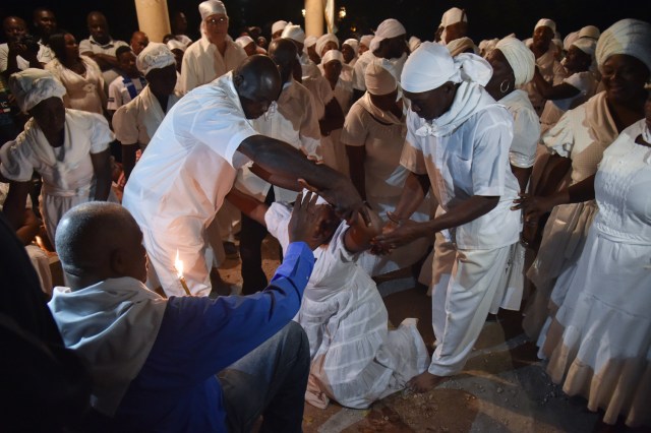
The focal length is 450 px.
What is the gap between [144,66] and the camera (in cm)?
414

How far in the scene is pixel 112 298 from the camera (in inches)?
55.6

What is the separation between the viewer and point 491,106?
2521mm

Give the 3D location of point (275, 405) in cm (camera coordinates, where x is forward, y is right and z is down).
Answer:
(228, -26, 96)

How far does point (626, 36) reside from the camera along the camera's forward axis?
2709 mm

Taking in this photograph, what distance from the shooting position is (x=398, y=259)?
452 cm

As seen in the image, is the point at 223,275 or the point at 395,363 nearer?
the point at 395,363

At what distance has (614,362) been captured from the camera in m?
2.63

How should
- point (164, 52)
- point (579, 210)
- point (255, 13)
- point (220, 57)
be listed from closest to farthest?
point (579, 210), point (164, 52), point (220, 57), point (255, 13)

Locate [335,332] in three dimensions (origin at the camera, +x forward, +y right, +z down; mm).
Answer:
(2969, 64, 775)

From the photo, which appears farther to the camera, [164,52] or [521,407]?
[164,52]

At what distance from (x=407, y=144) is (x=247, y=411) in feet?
6.81

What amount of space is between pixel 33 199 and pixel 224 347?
18.4 feet

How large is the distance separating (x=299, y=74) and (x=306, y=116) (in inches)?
53.0

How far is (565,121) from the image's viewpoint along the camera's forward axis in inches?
119

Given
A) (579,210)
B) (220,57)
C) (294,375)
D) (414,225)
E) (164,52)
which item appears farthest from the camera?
(220,57)

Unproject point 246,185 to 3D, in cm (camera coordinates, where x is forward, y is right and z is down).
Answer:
(392, -69, -27)

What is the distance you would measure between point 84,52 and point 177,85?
2957mm

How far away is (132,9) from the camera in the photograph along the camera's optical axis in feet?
52.0

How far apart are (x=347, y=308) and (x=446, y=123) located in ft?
4.30

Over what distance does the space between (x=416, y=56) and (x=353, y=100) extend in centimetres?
545

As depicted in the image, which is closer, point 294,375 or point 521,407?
point 294,375

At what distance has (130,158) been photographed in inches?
168
